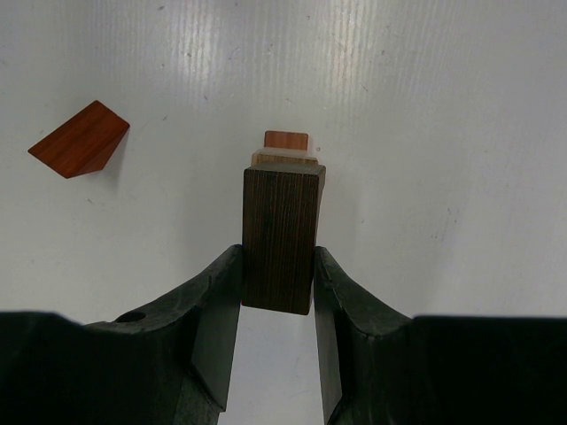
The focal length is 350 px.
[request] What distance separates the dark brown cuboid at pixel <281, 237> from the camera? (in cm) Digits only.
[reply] 14.3
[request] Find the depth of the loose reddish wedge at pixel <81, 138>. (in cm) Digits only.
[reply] 23.0
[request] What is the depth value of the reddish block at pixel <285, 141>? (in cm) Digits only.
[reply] 24.3
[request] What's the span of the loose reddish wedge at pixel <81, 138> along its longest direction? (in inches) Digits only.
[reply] 2.3
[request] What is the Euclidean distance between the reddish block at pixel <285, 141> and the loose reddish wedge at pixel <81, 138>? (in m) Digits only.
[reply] 0.137
